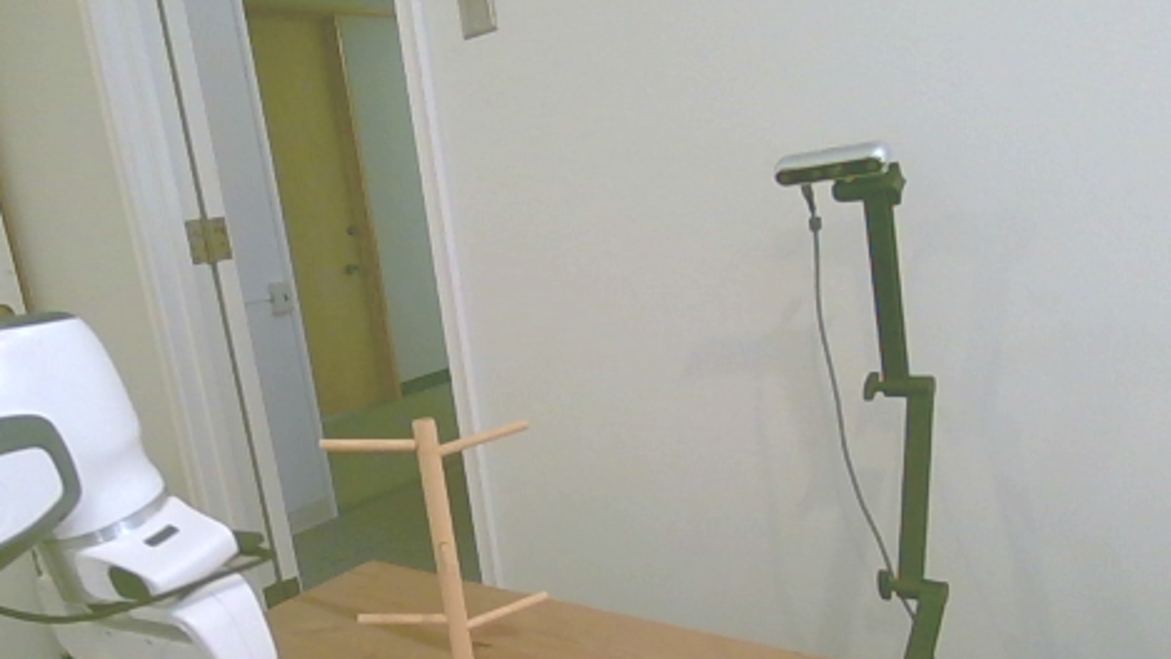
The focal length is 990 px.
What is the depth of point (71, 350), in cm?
58.3
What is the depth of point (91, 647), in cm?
70.0
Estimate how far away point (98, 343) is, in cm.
60.7
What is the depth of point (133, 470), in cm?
61.9
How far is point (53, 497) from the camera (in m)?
0.557
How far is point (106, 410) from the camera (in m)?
0.598
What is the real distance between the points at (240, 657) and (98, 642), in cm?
14.3
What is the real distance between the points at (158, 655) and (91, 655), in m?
0.088
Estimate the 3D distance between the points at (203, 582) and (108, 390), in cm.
13.1
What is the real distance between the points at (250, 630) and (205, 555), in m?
0.056
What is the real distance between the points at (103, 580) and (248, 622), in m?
0.091
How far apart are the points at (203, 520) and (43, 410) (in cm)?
11.7
